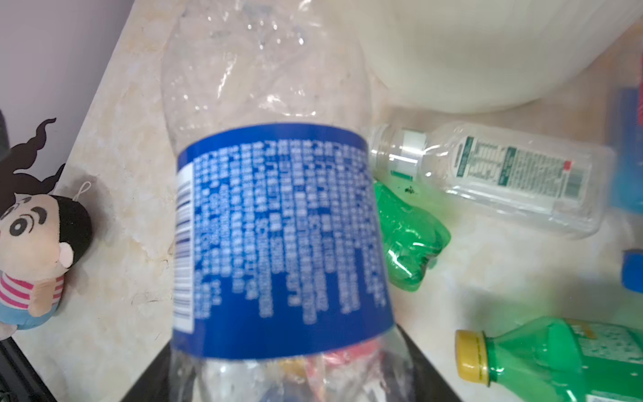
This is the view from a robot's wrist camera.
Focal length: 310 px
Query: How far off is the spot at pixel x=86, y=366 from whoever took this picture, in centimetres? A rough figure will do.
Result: 40 centimetres.
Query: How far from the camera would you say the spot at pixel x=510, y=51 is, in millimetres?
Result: 184 millimetres.
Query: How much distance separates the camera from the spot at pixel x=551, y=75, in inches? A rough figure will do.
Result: 9 inches.
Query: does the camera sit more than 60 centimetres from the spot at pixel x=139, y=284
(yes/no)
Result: No.
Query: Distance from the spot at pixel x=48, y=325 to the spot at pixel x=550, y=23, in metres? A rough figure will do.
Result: 0.64 metres.
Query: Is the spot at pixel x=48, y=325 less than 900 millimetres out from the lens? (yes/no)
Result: Yes.
